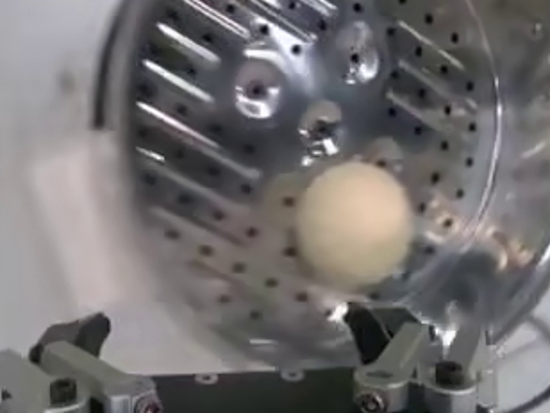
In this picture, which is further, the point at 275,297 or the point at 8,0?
the point at 8,0

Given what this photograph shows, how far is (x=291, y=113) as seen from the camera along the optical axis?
14.68 inches

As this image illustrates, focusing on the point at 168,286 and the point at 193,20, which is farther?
the point at 193,20

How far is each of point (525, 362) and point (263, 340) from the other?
0.404 meters

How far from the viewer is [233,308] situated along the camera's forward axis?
0.358 m

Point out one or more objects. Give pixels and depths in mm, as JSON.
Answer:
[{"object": "shiny steamer", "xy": [211, 42], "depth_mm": 345}]

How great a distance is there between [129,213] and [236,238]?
3.62 inches

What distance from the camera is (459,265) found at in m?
0.417

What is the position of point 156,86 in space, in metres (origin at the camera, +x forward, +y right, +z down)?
(0.335, -0.069, -0.070)

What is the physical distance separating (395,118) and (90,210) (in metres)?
0.216

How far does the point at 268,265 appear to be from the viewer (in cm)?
37.7

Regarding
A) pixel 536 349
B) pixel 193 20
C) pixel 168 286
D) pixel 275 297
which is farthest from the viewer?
pixel 536 349

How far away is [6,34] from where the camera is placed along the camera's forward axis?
1.426 feet

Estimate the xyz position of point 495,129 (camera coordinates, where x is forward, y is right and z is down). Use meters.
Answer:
(0.430, 0.151, -0.054)

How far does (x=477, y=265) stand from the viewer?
1.338 ft

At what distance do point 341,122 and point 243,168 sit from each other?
0.238 feet

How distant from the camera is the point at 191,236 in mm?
357

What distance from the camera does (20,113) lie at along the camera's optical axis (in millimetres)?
447
